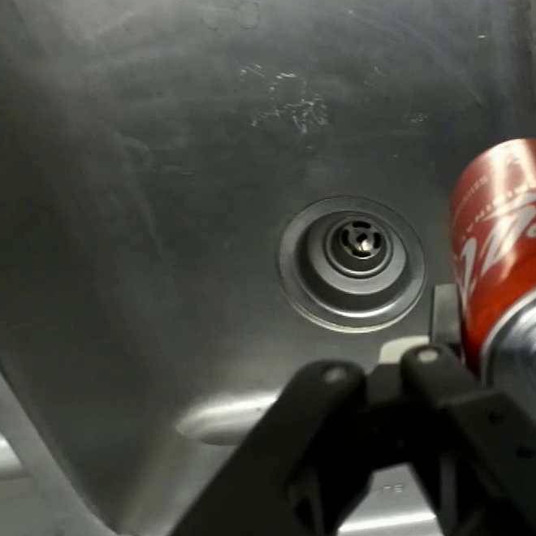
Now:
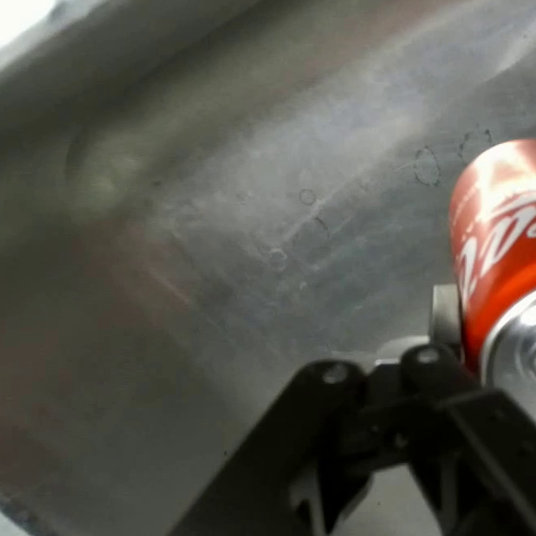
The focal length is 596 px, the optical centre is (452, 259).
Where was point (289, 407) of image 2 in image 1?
on the gripper
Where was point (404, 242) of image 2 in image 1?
[190, 45]
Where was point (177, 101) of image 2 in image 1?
out of view
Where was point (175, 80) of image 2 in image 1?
out of view
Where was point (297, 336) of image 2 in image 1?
[95, 93]
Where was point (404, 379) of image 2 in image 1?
on the gripper
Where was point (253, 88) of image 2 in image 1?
out of view
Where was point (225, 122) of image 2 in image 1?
out of view
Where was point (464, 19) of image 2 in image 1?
out of view
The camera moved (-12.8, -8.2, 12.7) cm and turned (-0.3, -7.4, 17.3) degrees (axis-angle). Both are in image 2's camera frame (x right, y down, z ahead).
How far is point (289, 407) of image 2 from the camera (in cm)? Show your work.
Same point in image 1: it moves with the camera, so can't triangulate
Depth ≈ 10.6 cm
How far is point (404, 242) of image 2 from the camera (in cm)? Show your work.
Same point in image 1: (190, 45)
Lens distortion: small
Corrected for the turn = (190, 45) rotated by (0.3, 7.4, -17.3) degrees = (227, 125)
Parallax in x = 227 - 404 = -177 px
Pixels from centre = 227 - 452 = -225 px
Depth = (focal length · move right - pixels from centre · move ahead) / parallax = (596 · (-12.8) - (-225) · 12.7) / (-177) = (-7628.8 - (-2857.5)) / (-177) = -4771.3 / (-177) = 27.0 cm
